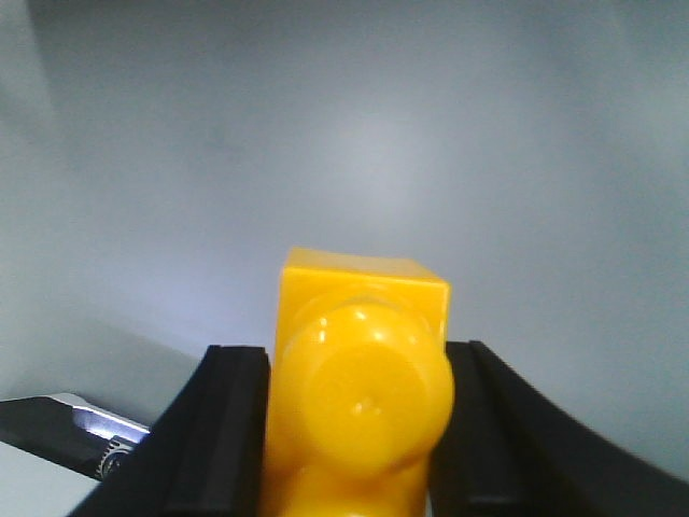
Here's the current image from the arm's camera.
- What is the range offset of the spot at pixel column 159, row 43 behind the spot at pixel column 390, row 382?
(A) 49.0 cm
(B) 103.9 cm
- B
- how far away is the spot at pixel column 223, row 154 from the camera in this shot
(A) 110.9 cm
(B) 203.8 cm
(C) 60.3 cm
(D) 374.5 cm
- A
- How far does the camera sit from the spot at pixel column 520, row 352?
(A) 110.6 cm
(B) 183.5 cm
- A
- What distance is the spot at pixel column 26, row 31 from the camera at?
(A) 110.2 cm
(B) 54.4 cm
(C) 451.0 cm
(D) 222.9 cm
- A
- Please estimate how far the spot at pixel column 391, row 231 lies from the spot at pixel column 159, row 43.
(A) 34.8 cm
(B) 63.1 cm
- B
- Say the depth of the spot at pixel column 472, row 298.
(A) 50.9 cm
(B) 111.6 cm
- B
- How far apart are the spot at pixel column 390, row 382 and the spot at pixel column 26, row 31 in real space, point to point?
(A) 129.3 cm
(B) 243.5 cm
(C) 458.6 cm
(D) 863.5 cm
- A
